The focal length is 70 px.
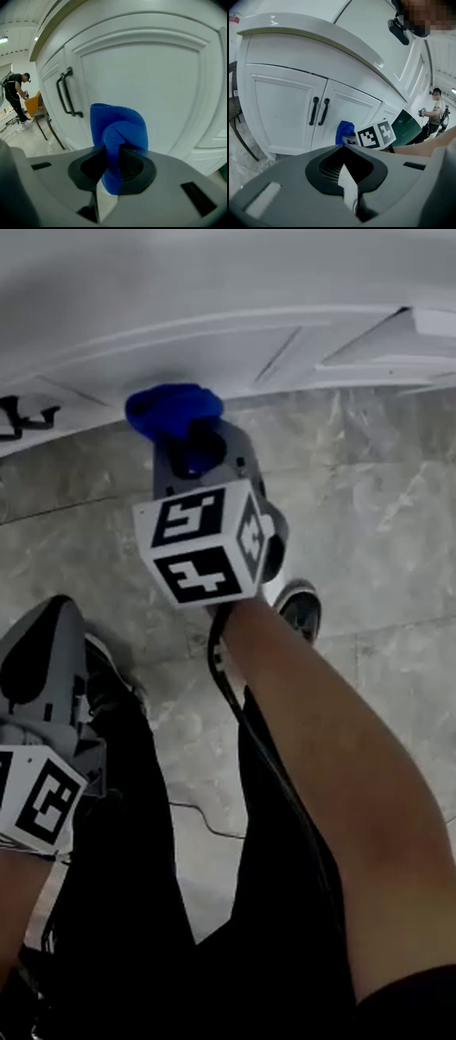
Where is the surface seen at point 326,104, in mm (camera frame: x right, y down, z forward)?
(-55, -29, 221)

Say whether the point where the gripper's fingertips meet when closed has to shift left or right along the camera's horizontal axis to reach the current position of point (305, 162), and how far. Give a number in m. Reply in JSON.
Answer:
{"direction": "left", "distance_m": 0.051}

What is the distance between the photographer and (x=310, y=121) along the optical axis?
25.6cm

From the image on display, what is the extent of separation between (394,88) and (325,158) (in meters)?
0.414

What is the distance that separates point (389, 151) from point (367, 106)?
218 mm

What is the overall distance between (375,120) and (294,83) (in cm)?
43.4

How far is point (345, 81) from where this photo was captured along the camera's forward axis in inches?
8.26

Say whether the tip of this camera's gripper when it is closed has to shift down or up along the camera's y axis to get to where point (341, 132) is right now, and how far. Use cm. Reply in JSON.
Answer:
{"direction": "down", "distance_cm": 3.2}

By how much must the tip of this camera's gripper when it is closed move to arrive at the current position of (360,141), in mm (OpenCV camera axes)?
(36, 23, 56)

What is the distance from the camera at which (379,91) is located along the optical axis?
276 mm

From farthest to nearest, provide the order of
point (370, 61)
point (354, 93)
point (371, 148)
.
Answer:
point (354, 93) → point (370, 61) → point (371, 148)

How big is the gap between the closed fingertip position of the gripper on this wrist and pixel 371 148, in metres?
0.071

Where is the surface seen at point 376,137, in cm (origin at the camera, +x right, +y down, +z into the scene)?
(7.8, 5.6, 13.8)

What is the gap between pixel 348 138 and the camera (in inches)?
9.20

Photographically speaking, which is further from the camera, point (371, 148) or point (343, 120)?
point (343, 120)

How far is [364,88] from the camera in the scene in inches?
9.72

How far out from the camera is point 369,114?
343 millimetres

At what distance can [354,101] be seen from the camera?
267mm

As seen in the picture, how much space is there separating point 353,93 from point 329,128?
0.194 m

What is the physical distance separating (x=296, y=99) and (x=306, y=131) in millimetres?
154

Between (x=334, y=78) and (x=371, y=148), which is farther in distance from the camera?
(x=334, y=78)

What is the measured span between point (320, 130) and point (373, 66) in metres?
0.333

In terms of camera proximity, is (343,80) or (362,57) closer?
(362,57)

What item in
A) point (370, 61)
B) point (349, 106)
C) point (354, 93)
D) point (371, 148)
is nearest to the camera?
point (371, 148)

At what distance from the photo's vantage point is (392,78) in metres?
0.233

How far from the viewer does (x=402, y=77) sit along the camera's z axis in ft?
0.876

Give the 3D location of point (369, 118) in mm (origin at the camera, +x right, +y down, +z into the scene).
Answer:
(152, 27, 363)
